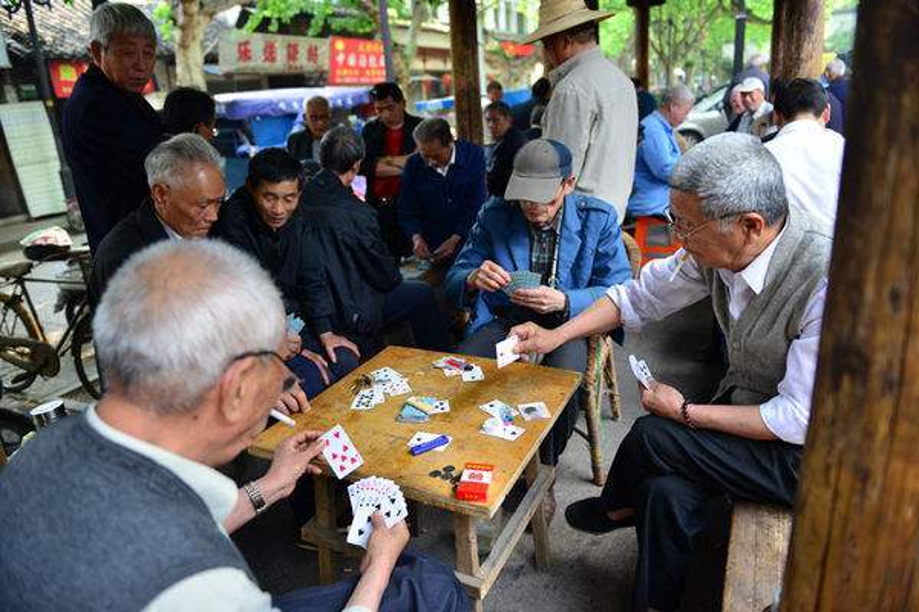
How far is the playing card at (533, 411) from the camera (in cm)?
211.7
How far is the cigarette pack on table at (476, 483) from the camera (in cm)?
174.1
